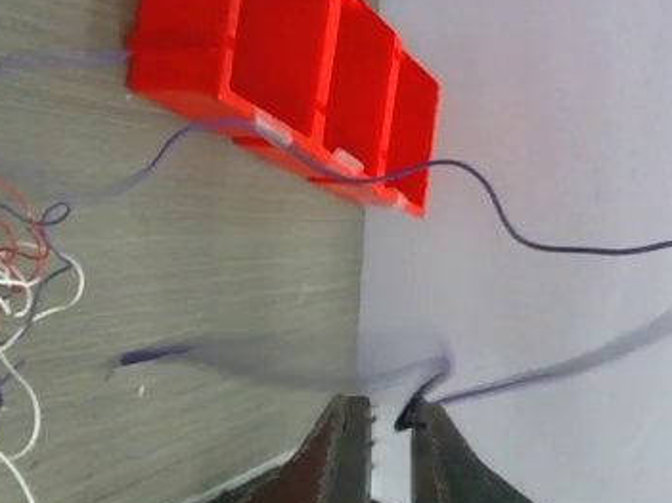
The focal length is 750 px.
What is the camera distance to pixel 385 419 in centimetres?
88.9

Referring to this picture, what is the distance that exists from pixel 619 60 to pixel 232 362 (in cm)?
49.2

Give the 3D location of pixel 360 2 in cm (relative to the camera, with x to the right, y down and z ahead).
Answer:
(2.3, -21.8, 68.1)

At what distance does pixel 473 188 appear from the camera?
2.728 feet

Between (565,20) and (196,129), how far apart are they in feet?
1.426

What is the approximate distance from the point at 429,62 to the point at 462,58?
38 millimetres

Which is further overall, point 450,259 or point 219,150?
point 450,259

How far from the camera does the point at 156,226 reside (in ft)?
1.726

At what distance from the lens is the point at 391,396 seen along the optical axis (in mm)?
884

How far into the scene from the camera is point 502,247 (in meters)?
0.819

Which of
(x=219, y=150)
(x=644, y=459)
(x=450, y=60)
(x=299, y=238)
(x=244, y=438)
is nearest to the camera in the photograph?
(x=219, y=150)

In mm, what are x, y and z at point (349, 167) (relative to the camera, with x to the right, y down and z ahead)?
(12, -65, 602)

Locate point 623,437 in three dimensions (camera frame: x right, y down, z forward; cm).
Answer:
(30.7, 19.8, 76.6)

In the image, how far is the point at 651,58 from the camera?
748mm

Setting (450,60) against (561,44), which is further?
(450,60)

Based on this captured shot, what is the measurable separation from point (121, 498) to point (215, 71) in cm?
28.7

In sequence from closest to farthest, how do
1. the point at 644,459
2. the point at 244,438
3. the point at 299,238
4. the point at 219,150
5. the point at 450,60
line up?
the point at 219,150, the point at 244,438, the point at 299,238, the point at 644,459, the point at 450,60

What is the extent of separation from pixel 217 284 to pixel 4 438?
208 mm

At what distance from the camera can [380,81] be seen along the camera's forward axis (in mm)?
668

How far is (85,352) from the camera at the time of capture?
474 mm

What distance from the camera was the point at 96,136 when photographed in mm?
474

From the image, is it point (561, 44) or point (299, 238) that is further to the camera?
point (561, 44)

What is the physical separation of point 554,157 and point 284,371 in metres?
0.363
